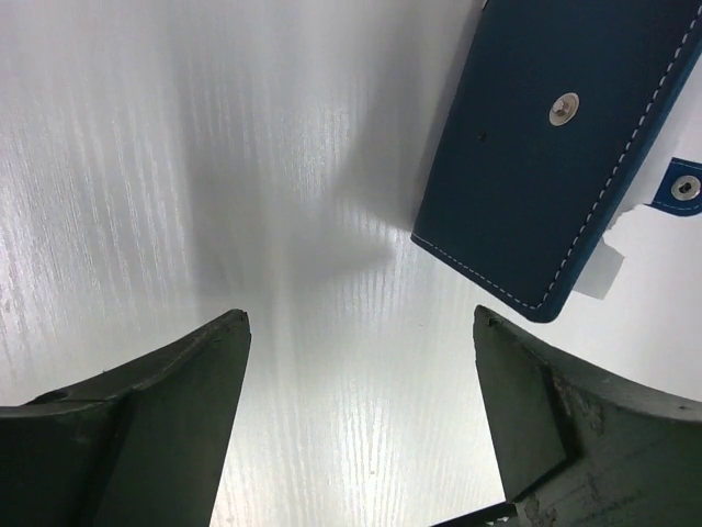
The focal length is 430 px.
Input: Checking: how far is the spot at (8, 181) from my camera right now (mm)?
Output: Around 124 millimetres
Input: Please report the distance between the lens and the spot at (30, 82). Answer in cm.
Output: Around 11.9 centimetres
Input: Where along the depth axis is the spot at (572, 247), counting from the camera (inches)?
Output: Around 4.3 inches
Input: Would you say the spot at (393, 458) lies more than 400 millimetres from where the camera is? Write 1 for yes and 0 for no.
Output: 0
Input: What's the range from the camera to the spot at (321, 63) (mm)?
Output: Around 144 millimetres
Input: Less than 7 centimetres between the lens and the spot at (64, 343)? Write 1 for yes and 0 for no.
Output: 0
